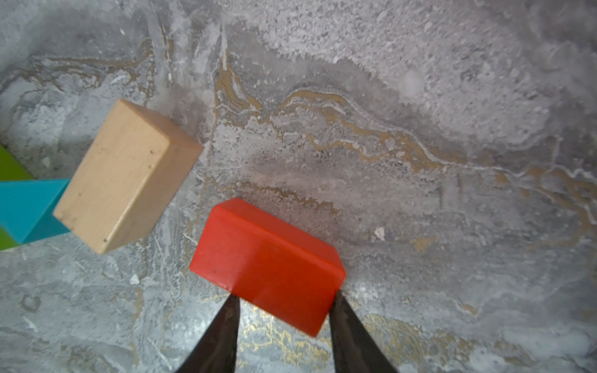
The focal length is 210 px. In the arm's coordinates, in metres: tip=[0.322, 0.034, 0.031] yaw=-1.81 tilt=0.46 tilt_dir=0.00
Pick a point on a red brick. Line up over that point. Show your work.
Red brick: pixel (265, 258)
Going straight down, the gripper lands at: (287, 302)
Offset right in the image ~ -0.009 m
Offset up in the image ~ 0.023 m
Image right, in the arm's axes = (cos(yaw), sin(yaw)) = (cos(-1.81), sin(-1.81)) = (-0.237, -0.972)
Image up, in the arm's axes = (-sin(yaw), cos(yaw)) = (0.972, -0.237)
Move = offset right * image right + offset up * image up = -0.009 * (-0.237, -0.972) + 0.023 * (0.972, -0.237) = (0.024, 0.003) m
Target = tip + move = (0.322, 0.034) + (0.024, 0.003) = (0.346, 0.037) m
Distance to move = sqrt(0.024**2 + 0.003**2) = 0.024 m
Lined up before the move (within 0.02 m)? 0.024 >= 0.02, so no
